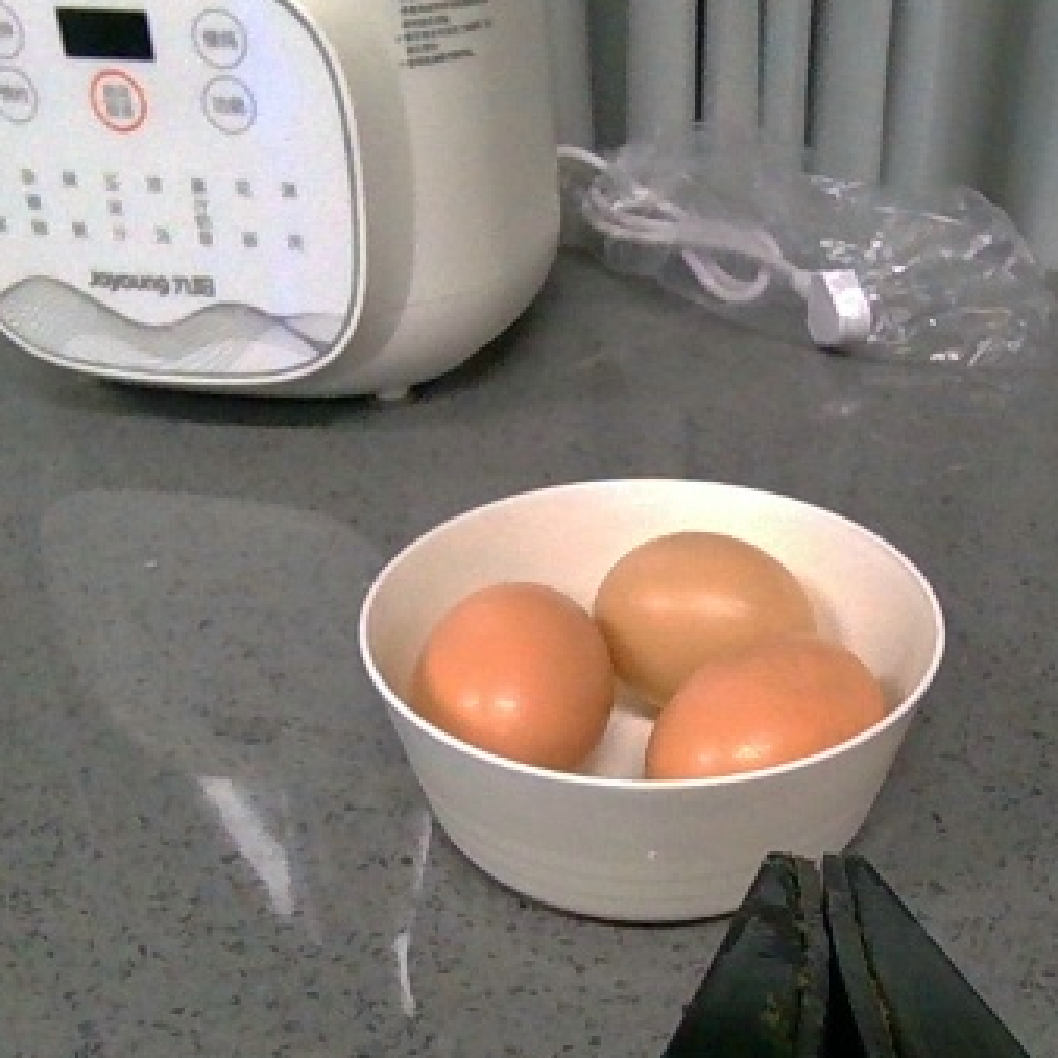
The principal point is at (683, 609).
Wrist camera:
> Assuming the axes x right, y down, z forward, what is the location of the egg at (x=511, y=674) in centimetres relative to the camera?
(-3.5, 1.3, 25.0)
